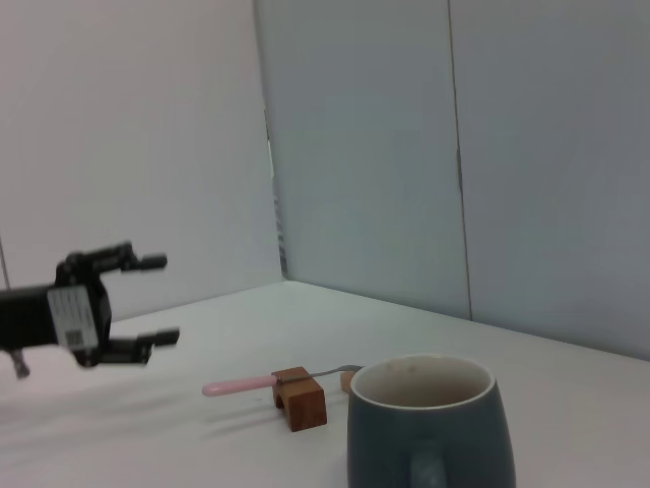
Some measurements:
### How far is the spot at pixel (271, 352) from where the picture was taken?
69.1 cm.

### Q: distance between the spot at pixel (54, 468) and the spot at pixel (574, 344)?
48.5 cm.

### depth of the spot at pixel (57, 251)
86.0 cm.

